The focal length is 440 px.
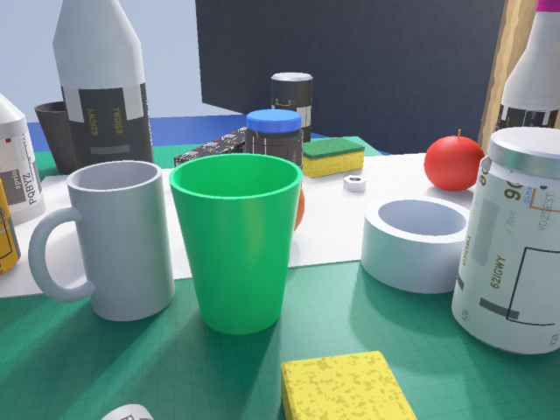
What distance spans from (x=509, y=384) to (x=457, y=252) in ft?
0.350

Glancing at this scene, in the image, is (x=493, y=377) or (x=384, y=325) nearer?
(x=493, y=377)

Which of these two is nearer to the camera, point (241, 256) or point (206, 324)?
point (241, 256)

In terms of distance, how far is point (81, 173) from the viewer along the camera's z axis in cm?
32.8

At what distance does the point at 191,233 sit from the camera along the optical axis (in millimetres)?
288

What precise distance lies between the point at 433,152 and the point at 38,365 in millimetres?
475

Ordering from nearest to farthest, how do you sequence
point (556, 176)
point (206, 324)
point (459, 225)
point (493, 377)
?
point (556, 176) → point (493, 377) → point (206, 324) → point (459, 225)

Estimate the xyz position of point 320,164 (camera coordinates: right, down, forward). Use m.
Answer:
(0.056, -0.063, 0.613)

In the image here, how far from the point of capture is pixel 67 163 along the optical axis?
0.624 metres

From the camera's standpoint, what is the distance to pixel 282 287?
32.6 centimetres

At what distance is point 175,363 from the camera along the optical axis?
29.6 cm

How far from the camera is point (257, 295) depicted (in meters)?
0.307

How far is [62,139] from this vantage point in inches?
23.81

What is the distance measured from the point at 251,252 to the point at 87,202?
115 mm

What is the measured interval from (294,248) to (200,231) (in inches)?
6.70

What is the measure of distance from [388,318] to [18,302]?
0.295 meters

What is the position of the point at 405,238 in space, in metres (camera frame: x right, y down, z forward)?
(0.101, 0.023, 0.354)

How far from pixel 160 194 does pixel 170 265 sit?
62 mm

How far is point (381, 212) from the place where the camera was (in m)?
0.416

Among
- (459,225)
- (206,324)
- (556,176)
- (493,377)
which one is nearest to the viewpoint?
(556,176)

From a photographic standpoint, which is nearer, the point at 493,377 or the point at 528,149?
the point at 528,149

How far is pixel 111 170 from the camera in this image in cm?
34.6

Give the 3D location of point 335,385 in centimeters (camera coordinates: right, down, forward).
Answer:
(3.0, 9.5, 23.9)
